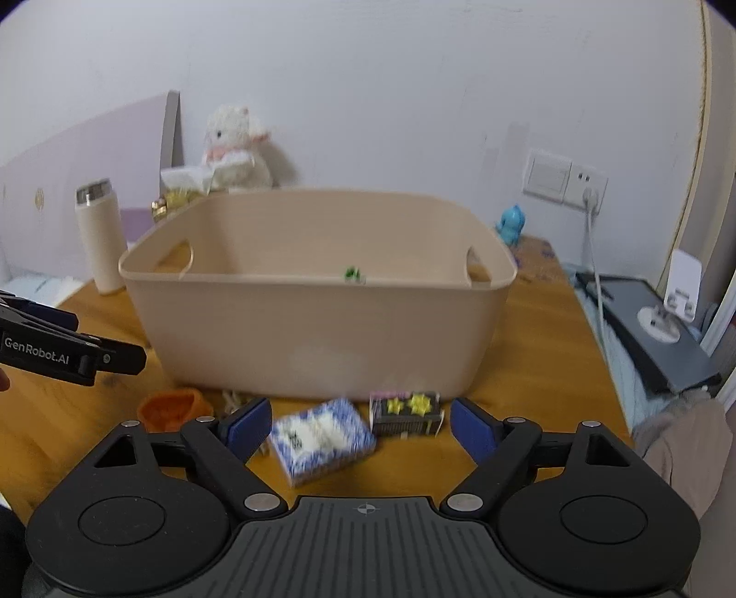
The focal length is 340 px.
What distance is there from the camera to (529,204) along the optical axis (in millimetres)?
590

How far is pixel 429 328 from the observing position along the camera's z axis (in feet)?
0.691

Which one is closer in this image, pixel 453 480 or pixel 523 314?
pixel 453 480

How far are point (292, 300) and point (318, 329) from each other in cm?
2.6

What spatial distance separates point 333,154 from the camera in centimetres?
63.1

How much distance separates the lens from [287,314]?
0.203 m

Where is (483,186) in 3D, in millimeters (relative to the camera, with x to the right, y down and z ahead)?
(228, -262, 598)

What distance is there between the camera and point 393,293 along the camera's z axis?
19.2 centimetres

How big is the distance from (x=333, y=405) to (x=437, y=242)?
21.9cm

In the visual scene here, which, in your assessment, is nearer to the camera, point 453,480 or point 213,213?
point 453,480

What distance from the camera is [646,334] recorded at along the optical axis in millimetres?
430

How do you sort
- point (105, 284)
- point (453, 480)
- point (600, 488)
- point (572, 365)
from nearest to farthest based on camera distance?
1. point (600, 488)
2. point (453, 480)
3. point (572, 365)
4. point (105, 284)

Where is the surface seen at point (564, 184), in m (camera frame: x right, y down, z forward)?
(0.383, -0.266, 0.542)

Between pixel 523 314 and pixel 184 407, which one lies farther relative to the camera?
pixel 523 314

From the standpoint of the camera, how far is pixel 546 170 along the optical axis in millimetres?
539

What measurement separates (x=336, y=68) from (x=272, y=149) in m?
0.224

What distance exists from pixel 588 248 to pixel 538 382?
47.8cm

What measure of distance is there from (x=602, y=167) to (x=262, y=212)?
618 mm

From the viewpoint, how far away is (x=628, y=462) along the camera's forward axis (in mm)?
61

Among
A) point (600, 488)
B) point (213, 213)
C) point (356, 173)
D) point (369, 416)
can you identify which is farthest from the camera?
point (356, 173)

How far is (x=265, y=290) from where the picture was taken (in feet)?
0.624

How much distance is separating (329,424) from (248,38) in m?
0.749

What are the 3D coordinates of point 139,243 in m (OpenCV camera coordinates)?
(-0.188, -0.067, 0.238)
